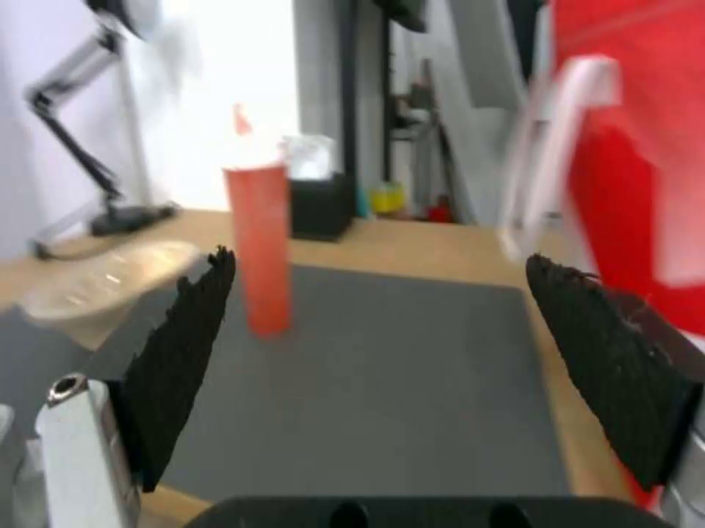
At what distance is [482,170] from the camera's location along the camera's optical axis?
9.056 feet

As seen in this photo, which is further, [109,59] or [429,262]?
[109,59]

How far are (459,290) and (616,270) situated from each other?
336 millimetres

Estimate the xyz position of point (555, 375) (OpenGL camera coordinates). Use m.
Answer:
(0.223, -0.093, -0.389)

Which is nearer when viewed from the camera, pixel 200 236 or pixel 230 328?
pixel 230 328

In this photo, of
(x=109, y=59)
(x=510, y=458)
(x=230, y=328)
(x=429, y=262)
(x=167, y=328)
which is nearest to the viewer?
(x=167, y=328)

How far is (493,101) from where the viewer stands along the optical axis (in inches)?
70.40

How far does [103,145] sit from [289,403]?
3.373ft

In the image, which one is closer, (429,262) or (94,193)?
(429,262)

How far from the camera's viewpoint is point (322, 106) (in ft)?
3.276

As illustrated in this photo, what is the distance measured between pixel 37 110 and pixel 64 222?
406mm

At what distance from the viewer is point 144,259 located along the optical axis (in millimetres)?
553

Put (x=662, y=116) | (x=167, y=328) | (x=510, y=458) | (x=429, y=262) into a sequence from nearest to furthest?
(x=167, y=328) → (x=662, y=116) → (x=510, y=458) → (x=429, y=262)

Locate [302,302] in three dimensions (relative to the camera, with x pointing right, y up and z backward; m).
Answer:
(-0.078, -0.046, -0.551)

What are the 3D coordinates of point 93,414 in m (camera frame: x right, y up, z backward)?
(-0.047, -0.021, -0.065)

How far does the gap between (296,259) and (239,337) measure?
23.0 cm

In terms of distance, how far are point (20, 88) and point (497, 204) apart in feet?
8.923

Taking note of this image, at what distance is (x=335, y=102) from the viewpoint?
1076 mm

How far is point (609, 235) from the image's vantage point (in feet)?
0.738

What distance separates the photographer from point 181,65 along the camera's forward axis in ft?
3.122

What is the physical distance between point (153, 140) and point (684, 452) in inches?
47.50

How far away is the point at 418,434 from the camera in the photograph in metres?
0.340

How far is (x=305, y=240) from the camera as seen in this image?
0.781 metres
